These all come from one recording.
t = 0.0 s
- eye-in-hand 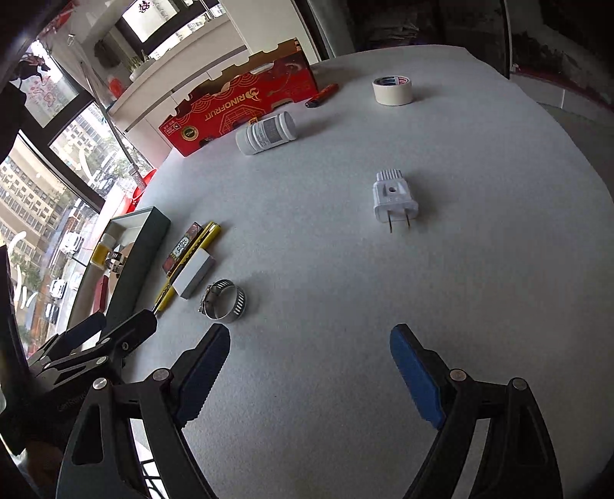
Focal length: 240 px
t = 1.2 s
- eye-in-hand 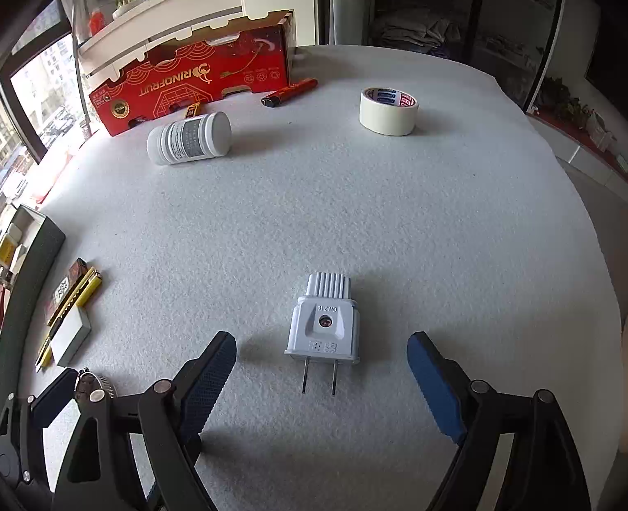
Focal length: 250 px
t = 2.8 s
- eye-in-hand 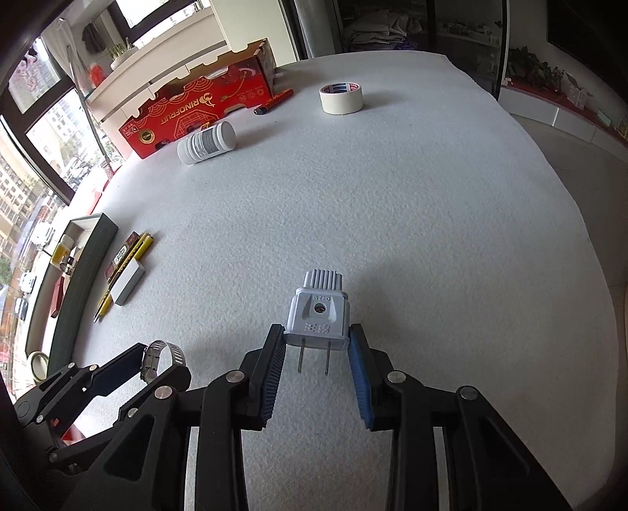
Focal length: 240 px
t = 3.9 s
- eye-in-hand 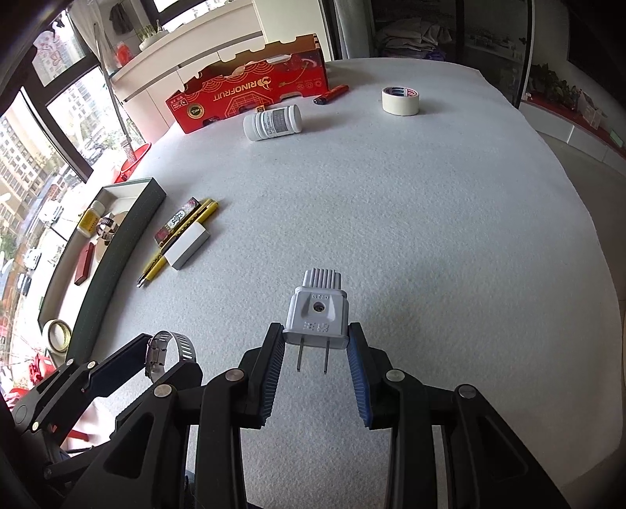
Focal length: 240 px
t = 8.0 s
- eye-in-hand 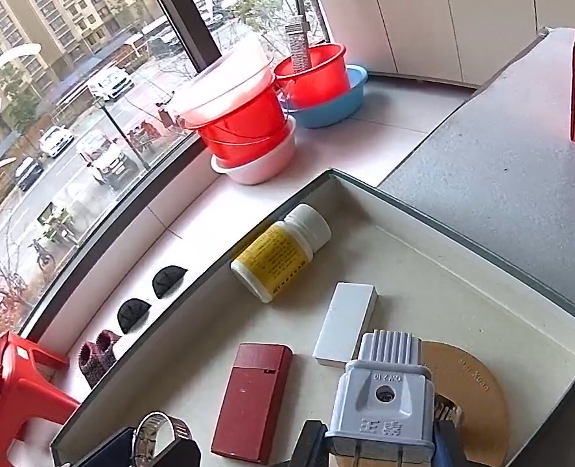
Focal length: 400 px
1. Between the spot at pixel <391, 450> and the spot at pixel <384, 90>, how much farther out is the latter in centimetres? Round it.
144 centimetres
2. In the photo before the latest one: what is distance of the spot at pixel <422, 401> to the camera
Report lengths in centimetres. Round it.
6 centimetres
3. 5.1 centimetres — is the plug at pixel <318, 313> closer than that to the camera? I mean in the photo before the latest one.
no
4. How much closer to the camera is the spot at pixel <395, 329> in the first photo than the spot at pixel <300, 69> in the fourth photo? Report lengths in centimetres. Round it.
18 centimetres
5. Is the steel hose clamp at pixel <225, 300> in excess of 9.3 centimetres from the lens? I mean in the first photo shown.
yes
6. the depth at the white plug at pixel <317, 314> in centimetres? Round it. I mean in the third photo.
12 centimetres
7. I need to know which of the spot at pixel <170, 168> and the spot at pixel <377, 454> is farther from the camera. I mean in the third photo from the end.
the spot at pixel <170, 168>
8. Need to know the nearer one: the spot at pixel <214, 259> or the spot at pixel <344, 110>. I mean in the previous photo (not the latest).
the spot at pixel <214, 259>
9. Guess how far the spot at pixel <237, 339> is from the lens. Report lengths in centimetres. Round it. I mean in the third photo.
15 centimetres
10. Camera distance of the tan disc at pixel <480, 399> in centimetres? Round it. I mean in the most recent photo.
15 centimetres
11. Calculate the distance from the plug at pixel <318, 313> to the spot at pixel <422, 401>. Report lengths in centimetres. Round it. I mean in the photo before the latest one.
7 centimetres
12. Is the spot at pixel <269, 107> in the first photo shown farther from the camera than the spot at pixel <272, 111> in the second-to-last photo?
yes
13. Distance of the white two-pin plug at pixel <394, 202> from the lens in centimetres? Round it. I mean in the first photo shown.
15 centimetres
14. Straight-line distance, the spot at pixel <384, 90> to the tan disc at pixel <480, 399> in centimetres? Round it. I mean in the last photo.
157 centimetres
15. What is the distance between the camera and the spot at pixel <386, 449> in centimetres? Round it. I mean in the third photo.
10 centimetres
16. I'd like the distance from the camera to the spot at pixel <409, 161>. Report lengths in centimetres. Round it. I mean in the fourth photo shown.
22 centimetres
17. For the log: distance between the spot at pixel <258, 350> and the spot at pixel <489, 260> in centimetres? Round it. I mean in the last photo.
14 centimetres
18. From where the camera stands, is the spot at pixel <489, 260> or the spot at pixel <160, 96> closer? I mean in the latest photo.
the spot at pixel <489, 260>
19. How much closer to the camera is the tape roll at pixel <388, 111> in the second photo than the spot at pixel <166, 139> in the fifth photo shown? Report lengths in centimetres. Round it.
132 centimetres
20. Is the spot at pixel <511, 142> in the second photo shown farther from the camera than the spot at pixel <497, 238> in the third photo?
yes
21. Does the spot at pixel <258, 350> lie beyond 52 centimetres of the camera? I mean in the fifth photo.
no
